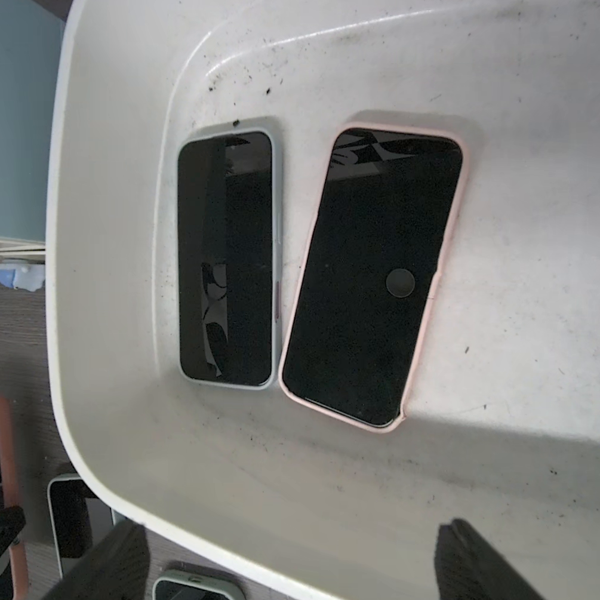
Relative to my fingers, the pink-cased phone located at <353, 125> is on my right.
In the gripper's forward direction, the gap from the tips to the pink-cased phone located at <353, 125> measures 17 cm.
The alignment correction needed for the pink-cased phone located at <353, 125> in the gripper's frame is 2 cm right and 7 cm up.
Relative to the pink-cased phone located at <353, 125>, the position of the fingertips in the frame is lower.
